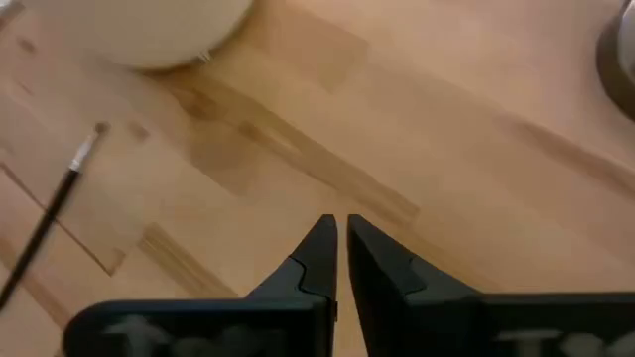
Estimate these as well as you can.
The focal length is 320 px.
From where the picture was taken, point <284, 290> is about 0.060m away.
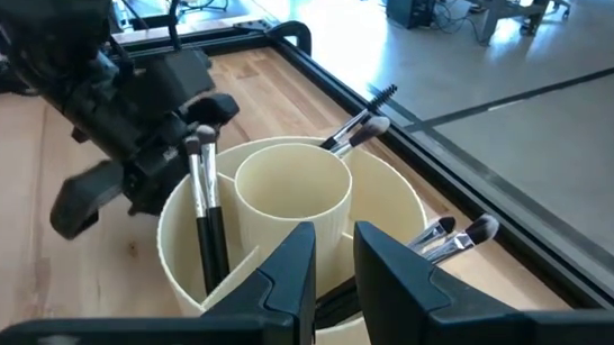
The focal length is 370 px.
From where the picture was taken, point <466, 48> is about 2.908m away.
